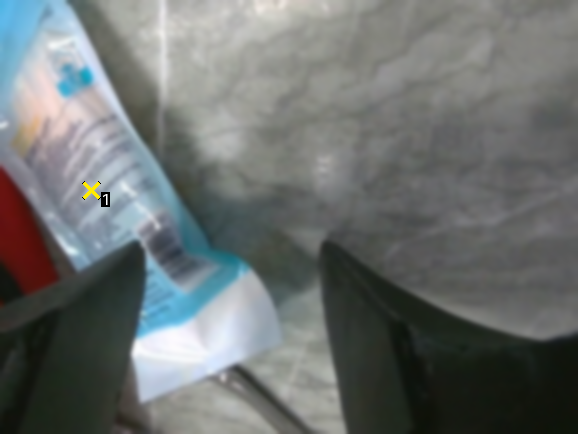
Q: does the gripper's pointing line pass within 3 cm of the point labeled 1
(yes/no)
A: No
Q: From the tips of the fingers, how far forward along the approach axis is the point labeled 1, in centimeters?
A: 2.2 cm
